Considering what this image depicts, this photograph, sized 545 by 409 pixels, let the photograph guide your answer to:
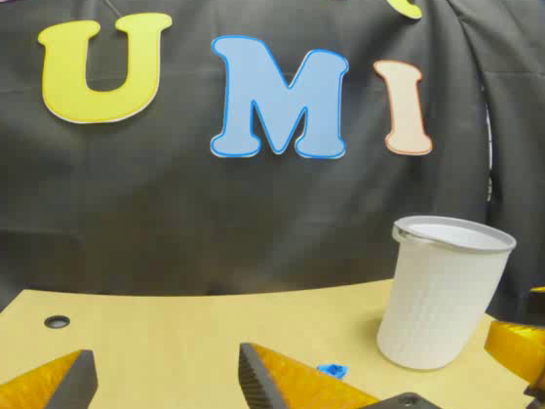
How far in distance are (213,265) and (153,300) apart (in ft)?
0.552

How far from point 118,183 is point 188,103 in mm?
249

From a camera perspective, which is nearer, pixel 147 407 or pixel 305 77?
pixel 147 407

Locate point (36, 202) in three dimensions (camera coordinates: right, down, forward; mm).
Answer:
(-510, -7, 540)

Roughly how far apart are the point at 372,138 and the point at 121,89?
603 mm

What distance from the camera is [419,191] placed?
0.823 metres

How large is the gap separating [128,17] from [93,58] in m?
0.143

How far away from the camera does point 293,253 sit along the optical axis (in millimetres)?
756

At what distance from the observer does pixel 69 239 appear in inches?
22.81

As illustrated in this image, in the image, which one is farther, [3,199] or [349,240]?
[349,240]

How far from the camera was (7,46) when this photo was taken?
17.80 inches

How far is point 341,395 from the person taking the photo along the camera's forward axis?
0.092m

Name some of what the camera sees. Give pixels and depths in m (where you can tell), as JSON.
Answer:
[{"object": "white ribbed plastic garbage bin", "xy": [442, 292]}, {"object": "pale wooden worktop", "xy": [183, 321], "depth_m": 0.584}]

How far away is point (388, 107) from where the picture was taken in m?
0.734

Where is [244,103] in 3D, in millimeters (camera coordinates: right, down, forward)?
(-50, -248, 652)

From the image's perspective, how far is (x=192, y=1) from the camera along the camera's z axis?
0.582m

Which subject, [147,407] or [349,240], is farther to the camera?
[349,240]

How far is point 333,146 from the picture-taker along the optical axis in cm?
72.7
